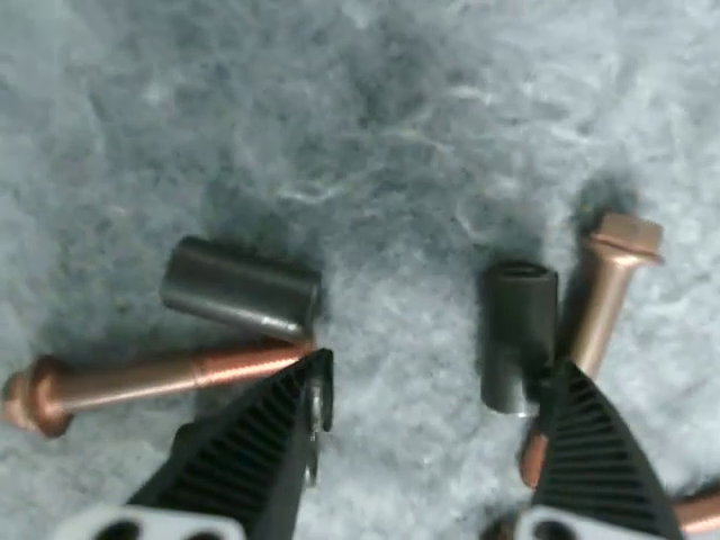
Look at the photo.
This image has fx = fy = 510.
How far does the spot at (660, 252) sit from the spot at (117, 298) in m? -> about 0.136 m
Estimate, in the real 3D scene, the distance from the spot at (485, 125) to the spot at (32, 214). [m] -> about 0.112 m
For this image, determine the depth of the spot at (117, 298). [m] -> about 0.127 m
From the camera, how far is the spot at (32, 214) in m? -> about 0.124 m
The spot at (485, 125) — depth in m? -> about 0.122 m
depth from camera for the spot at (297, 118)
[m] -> about 0.121 m
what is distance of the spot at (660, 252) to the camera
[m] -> about 0.127 m
